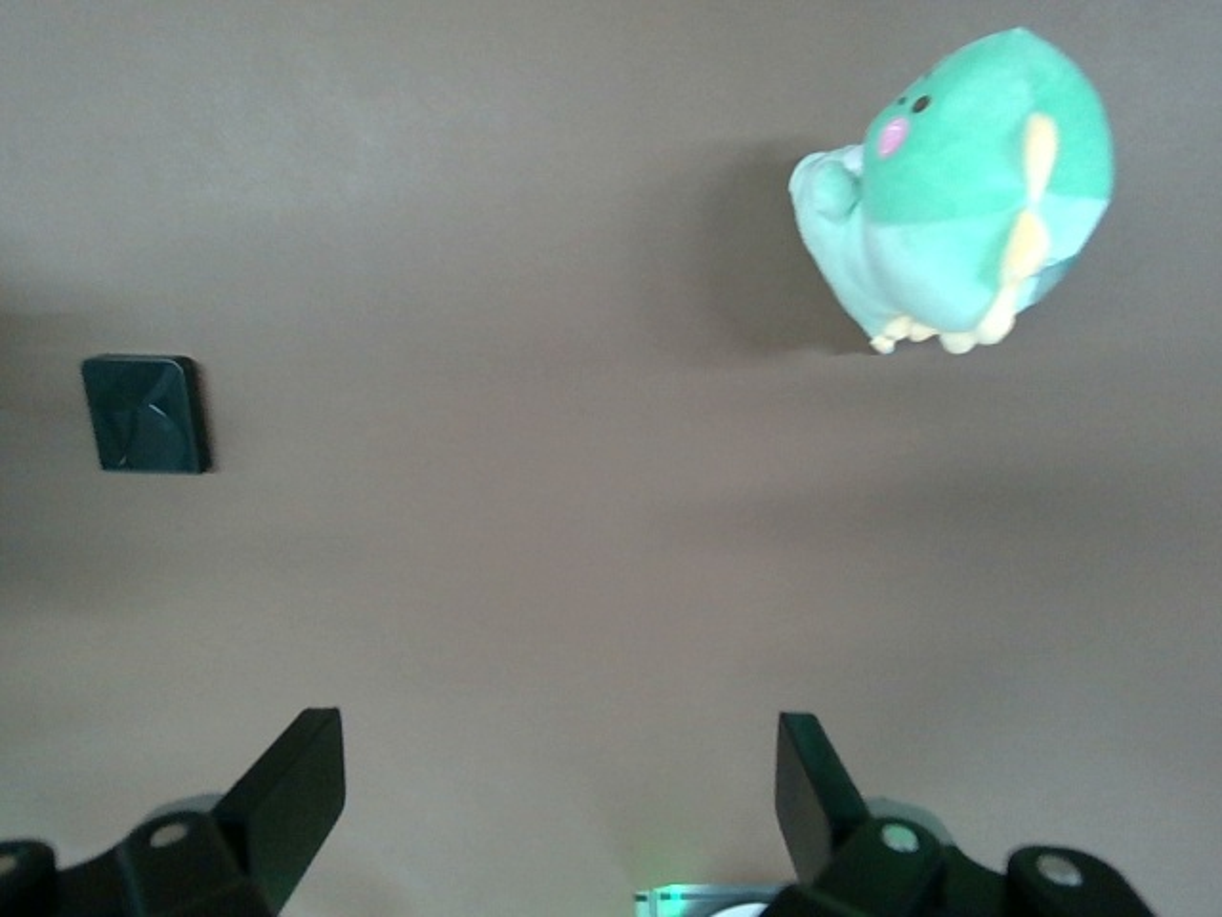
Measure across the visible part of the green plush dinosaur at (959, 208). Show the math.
Actual span ~ 15.8 cm
Edge pixels: (838, 295), (1103, 107)
Span in pixels = sqrt((1103 - 838)**2 + (295 - 107)**2) = 325 px
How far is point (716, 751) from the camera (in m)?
0.60
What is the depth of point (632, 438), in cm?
52.5
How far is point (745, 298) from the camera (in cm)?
49.4
